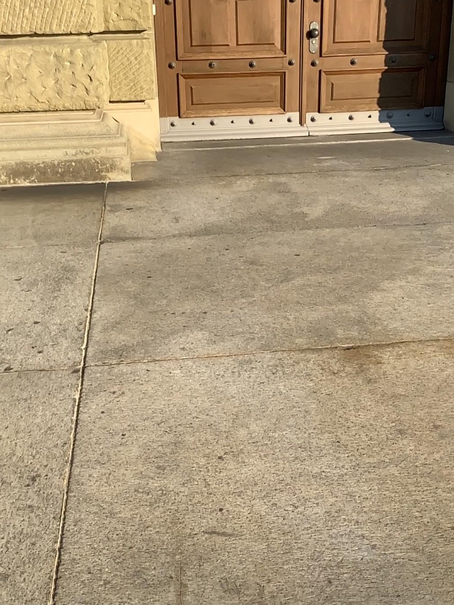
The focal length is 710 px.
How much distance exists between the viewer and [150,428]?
6.96 ft

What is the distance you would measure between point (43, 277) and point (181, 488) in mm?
1668

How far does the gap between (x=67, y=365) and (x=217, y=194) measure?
2.30m

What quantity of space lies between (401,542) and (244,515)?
37 cm

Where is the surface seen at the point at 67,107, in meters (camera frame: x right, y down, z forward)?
(-1.12, -1.37, 4.92)

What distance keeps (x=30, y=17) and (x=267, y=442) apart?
3.77 metres

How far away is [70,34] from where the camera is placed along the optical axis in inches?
187

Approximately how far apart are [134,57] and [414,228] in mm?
2340

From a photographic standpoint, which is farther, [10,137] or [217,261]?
[10,137]

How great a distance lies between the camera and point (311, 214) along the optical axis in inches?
161

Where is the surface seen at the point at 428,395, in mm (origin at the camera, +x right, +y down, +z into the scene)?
(635, 291, 2256)

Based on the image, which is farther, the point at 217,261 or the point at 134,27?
the point at 134,27

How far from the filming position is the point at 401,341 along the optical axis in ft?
8.58

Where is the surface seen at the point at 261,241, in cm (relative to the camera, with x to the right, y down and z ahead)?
(18, -32, 368)

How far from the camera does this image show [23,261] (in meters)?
3.46

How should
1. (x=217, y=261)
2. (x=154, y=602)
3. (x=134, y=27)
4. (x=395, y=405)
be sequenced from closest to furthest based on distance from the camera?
(x=154, y=602), (x=395, y=405), (x=217, y=261), (x=134, y=27)

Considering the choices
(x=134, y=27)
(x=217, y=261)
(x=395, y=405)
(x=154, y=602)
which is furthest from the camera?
(x=134, y=27)

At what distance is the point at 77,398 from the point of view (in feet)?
7.52

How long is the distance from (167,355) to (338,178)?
273 cm

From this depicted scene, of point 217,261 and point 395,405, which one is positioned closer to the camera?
point 395,405

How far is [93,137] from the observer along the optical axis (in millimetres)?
4857

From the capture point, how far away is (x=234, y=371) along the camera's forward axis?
243 cm

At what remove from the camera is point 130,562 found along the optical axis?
64.0 inches
